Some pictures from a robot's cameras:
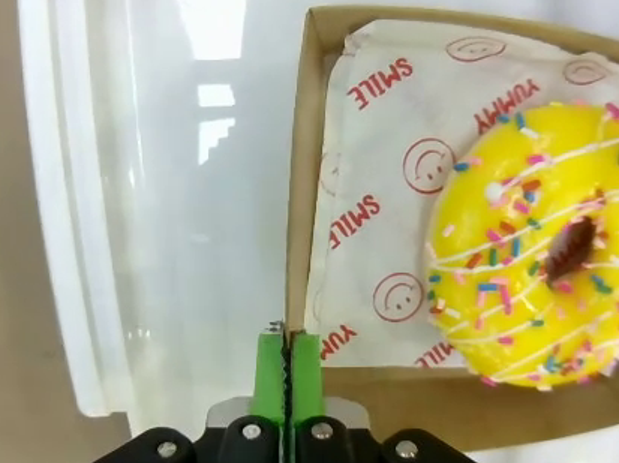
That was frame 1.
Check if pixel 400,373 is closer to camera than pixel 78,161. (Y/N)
N.
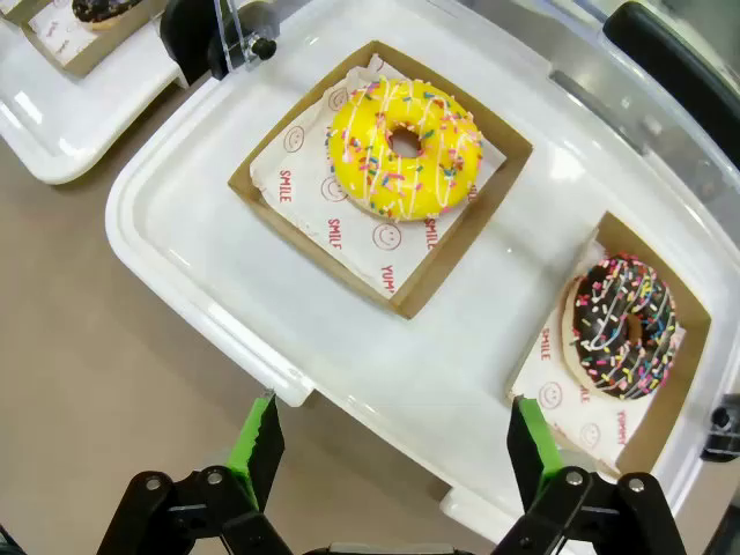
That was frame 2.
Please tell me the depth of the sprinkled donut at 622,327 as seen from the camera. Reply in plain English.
Looks like 0.224m.
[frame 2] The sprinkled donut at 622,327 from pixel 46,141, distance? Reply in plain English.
roughly 0.428m
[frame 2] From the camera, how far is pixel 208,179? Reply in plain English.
Somewhere near 0.248m.
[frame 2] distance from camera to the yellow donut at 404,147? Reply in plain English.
I'd say 0.251m.
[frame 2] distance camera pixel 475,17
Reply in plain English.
0.281m.
